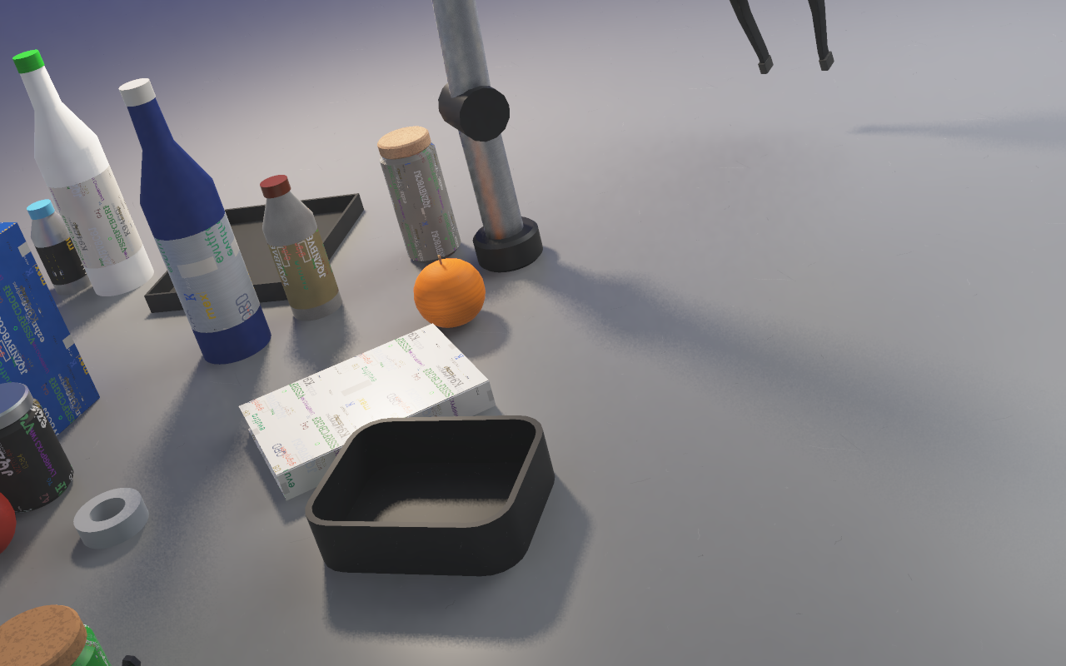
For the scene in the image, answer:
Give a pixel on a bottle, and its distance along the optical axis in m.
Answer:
(298, 252), 1.294 m

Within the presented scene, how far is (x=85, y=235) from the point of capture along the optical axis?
146.8 centimetres

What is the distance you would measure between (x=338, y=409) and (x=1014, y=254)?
25.43 inches

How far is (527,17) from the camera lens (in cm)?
217.5

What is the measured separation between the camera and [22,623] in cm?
79.8

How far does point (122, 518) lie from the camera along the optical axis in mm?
1048

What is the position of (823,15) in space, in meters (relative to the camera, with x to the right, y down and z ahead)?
(0.325, -0.356, 1.361)

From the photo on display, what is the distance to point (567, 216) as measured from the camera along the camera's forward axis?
1.42 meters

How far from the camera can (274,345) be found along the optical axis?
1.30m

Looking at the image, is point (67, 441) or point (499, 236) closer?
point (67, 441)

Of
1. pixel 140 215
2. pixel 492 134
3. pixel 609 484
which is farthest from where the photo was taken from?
pixel 140 215

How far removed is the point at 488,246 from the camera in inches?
52.03

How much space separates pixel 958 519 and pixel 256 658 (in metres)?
0.51

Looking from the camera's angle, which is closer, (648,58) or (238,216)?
(238,216)

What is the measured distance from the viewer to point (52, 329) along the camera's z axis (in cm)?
122.6

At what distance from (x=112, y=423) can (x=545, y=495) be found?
0.51 metres

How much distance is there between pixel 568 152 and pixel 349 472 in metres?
0.70

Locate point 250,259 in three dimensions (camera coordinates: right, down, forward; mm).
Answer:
(-351, -91, 1508)
